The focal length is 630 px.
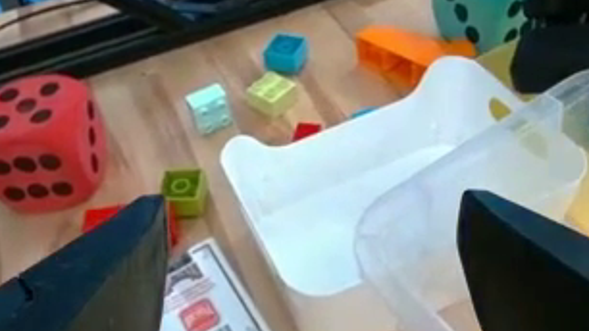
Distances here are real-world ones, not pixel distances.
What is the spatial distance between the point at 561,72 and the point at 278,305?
0.229 m

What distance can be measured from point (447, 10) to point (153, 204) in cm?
52.4

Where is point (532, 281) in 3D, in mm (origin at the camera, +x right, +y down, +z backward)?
(31, 15, -86)

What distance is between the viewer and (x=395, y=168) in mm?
482

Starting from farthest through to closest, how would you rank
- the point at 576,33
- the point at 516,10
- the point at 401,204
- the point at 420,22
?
the point at 420,22, the point at 516,10, the point at 576,33, the point at 401,204

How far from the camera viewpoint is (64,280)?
2.91 inches

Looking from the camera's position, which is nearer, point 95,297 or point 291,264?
point 95,297

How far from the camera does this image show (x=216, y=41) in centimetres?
64.0

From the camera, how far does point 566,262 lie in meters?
0.080

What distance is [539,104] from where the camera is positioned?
322mm

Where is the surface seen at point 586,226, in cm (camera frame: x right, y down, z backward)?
(19.6, 4.0, -43.3)

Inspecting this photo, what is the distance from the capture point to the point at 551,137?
1.085 ft

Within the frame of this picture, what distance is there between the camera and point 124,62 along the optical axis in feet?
2.057

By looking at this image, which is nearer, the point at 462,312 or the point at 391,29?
the point at 462,312

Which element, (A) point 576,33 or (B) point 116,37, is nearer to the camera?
(A) point 576,33

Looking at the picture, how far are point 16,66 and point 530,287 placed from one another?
25.57 inches

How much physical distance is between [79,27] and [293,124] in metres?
0.280

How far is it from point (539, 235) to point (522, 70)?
33.6 cm

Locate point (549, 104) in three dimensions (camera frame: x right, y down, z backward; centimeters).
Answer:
(12.8, -3.1, -32.1)

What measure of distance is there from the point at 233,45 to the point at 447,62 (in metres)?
0.256

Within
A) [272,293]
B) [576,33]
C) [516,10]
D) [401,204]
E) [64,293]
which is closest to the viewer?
[64,293]

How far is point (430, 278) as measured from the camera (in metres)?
0.376

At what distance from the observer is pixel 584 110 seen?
333 mm
